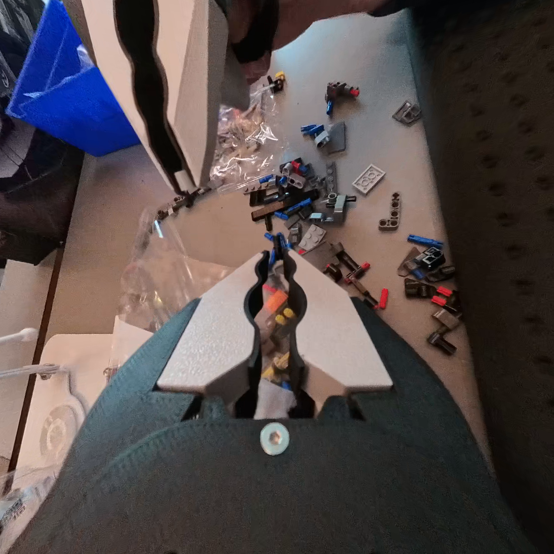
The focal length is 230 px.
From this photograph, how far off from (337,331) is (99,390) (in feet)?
1.042

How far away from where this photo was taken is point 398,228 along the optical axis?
19.1cm

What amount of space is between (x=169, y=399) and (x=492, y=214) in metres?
0.204

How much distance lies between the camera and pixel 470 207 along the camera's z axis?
158 millimetres

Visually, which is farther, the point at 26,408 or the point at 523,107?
the point at 26,408

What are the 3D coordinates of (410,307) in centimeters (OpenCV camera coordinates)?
(10.1, 2.3, 17.5)

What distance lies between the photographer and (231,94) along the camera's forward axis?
0.119 meters

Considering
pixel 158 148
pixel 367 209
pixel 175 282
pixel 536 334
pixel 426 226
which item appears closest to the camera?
pixel 158 148

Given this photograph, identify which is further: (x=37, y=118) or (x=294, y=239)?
(x=37, y=118)

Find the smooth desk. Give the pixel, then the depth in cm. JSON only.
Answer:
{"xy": [209, 228], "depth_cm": 26.7}

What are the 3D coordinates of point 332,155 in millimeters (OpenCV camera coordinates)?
(55, -120, 229)

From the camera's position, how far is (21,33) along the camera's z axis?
1.137ft

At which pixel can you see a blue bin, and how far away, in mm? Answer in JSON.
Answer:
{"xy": [69, 114], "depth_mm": 300}

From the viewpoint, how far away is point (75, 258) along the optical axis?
1.159 ft

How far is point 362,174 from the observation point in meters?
0.208

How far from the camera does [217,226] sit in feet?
0.865

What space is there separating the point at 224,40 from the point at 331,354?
12.6cm

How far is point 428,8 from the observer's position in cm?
20.3

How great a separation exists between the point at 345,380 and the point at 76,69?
22.85 inches
